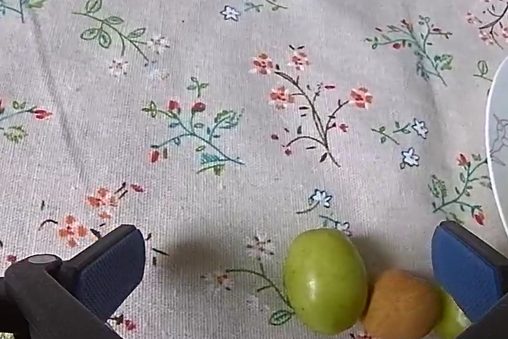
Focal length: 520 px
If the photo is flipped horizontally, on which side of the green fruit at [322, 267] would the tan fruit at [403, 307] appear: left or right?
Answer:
left
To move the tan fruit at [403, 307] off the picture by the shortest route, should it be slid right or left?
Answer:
right
